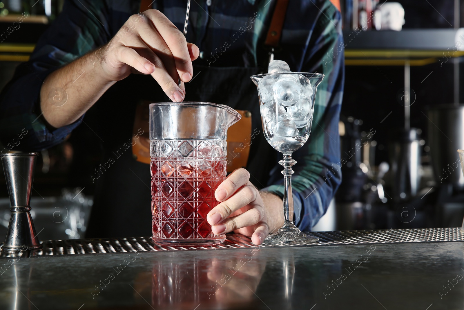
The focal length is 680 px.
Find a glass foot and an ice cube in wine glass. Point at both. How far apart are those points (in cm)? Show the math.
Glass foot: pixel (289, 236), depth ≈ 70.7 cm
Ice cube in wine glass: pixel (286, 92), depth ≈ 68.2 cm
Difference in the image plane ≈ 14.7 cm
Depth difference = 70.7 - 68.2 = 2.5 cm
Distance = √(difference in the image plane² + depth difference²) = √(14.7² + 2.5²) = 14.9 cm
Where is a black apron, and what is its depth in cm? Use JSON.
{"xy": [133, 174], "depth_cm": 103.7}
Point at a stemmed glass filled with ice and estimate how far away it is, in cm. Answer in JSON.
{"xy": [287, 130], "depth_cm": 70.1}
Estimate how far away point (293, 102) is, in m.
0.69
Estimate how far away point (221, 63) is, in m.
1.05
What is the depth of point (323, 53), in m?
1.08
